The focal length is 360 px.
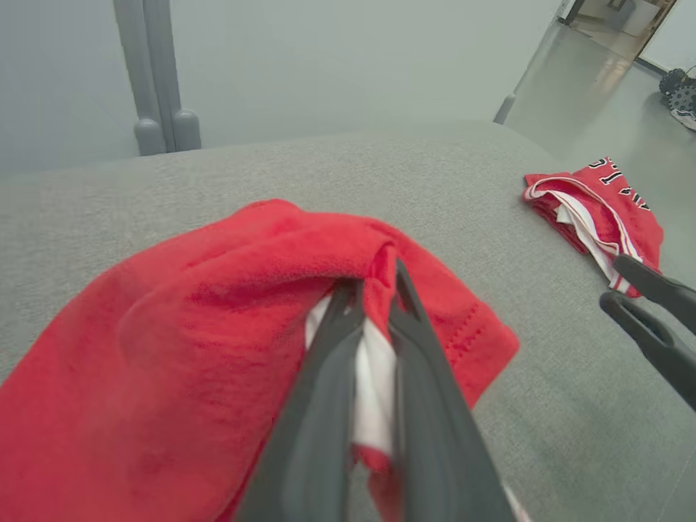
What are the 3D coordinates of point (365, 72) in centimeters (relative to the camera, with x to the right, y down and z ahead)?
(3.8, -41.3, 75.1)

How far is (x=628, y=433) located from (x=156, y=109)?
75.2 centimetres

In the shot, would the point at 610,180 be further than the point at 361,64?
No

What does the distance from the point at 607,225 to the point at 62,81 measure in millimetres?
745

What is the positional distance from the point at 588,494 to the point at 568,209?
0.28 m

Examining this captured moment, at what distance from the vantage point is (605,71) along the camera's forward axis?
2.73 m

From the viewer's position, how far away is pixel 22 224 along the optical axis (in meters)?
0.27

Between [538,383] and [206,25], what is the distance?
0.66m

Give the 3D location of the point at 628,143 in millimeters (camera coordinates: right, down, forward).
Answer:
(1609, -672, 1882)

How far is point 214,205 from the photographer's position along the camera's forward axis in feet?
1.02

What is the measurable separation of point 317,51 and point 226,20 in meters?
0.18

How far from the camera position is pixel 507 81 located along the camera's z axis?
1002 millimetres

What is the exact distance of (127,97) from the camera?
55.6cm

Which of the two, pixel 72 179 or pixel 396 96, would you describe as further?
pixel 396 96

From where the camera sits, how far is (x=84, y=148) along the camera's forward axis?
0.57 m

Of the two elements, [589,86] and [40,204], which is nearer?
[40,204]

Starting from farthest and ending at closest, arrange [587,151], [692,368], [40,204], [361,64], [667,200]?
[587,151] → [667,200] → [361,64] → [40,204] → [692,368]

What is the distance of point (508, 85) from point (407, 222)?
3.094 ft

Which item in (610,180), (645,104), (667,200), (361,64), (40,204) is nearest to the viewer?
(40,204)

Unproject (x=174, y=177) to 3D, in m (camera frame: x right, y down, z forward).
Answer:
(-0.162, -0.079, 0.333)

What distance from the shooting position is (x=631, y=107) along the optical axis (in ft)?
7.49

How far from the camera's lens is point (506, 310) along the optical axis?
300 millimetres

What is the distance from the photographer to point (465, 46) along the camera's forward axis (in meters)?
0.83
